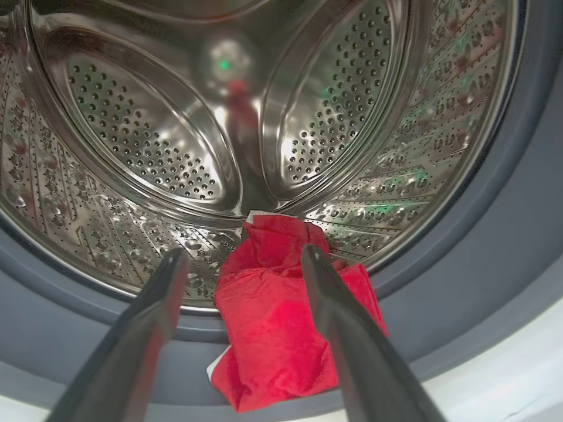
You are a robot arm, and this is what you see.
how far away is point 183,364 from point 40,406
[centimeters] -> Roughly 8.5 centimeters.
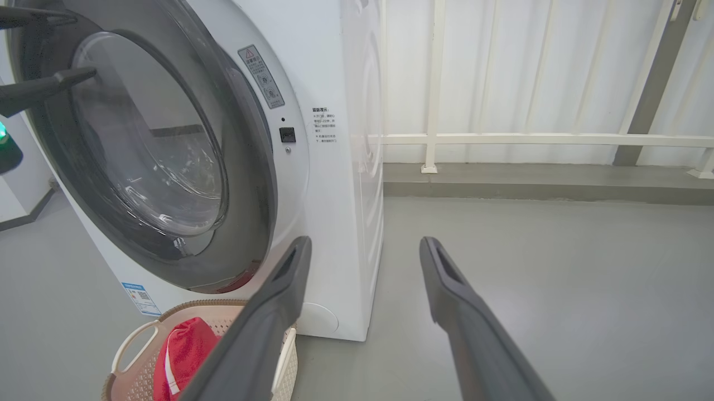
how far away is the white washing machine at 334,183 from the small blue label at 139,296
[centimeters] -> Roughly 61.3 centimeters.
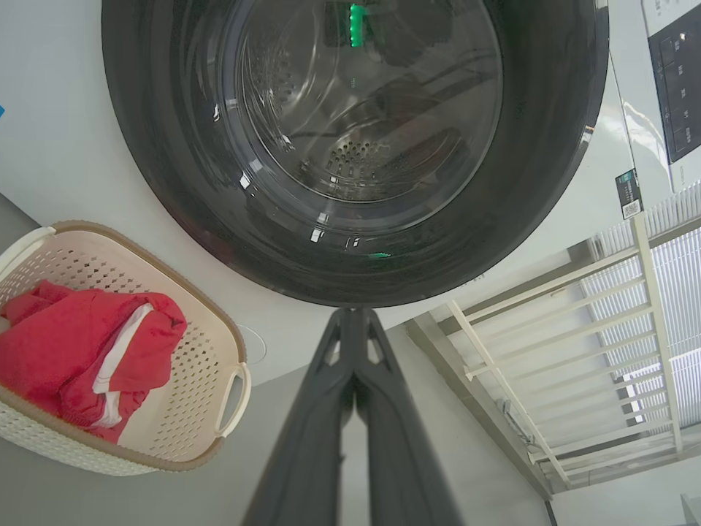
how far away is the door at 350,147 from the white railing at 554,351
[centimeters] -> Roughly 200.8 centimeters.
